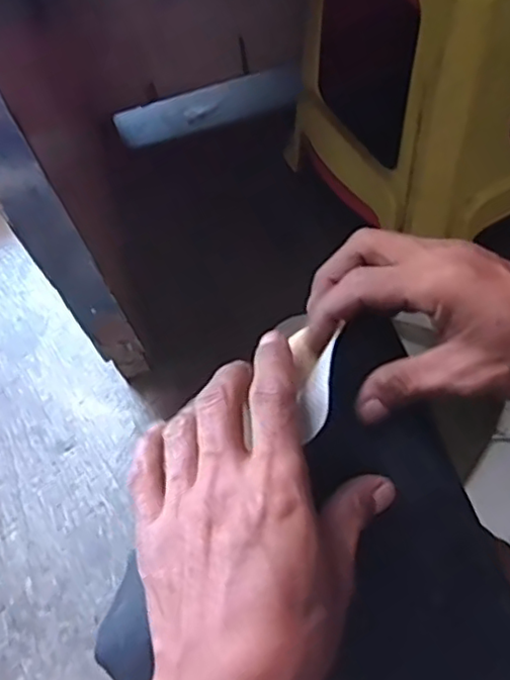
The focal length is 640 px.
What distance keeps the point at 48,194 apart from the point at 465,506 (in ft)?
1.366

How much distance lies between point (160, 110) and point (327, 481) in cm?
86.8

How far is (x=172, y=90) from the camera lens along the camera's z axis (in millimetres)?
1028

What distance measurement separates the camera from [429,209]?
2.443 ft

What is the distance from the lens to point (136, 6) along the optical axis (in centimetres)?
87.7

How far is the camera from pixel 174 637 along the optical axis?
0.274 m

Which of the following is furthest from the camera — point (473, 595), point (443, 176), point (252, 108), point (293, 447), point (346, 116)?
point (252, 108)

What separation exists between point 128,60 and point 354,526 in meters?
0.843

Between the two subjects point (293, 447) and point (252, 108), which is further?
point (252, 108)

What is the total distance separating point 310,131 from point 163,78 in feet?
0.982

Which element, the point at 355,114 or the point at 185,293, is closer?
the point at 355,114

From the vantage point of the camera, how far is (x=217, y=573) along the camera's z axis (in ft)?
0.888

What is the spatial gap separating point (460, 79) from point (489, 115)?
0.063 m

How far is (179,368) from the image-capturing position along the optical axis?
949 millimetres

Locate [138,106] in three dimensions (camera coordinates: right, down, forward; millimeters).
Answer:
(-194, -389, 1034)

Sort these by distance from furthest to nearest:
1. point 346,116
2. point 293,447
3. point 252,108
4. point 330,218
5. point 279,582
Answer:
point 252,108 > point 330,218 > point 346,116 > point 293,447 > point 279,582

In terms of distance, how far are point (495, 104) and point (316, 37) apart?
0.840 ft

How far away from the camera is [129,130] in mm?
1073

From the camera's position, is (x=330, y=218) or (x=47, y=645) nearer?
(x=47, y=645)

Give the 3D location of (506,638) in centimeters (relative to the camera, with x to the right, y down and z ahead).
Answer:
(13.5, 15.8, 36.1)

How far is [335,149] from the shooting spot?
815 millimetres

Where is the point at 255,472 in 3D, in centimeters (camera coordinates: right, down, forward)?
(0.1, 5.6, 28.7)

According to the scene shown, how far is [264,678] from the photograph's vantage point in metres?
0.257
